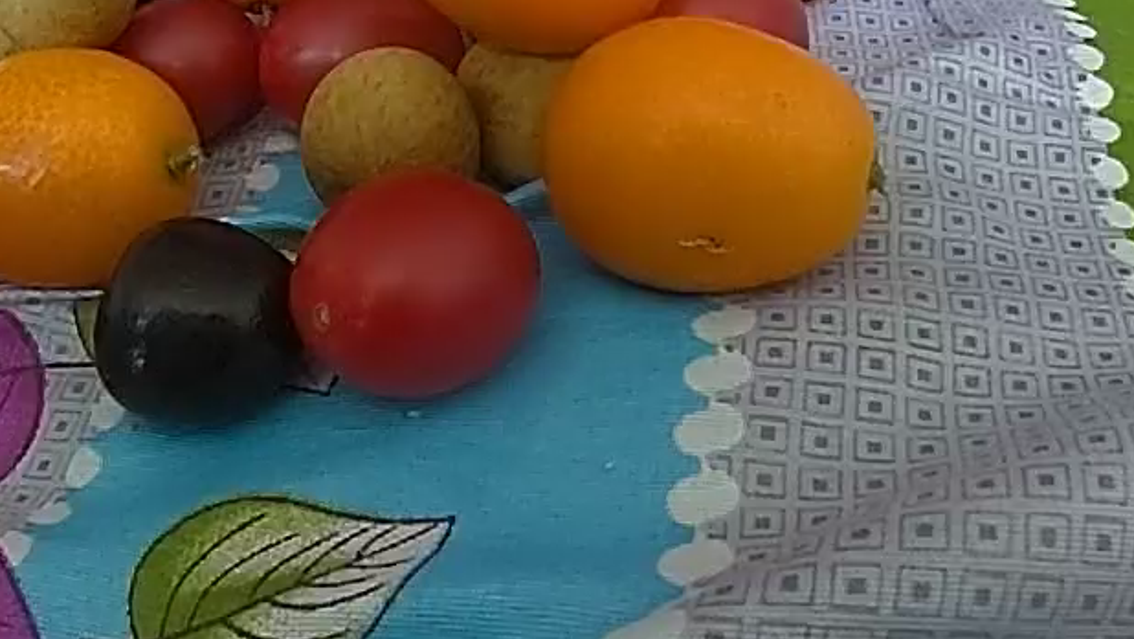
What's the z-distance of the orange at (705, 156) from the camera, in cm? I'd estimate 12.9 cm.
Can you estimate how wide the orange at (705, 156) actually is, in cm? I'd put it at 4.1 cm.
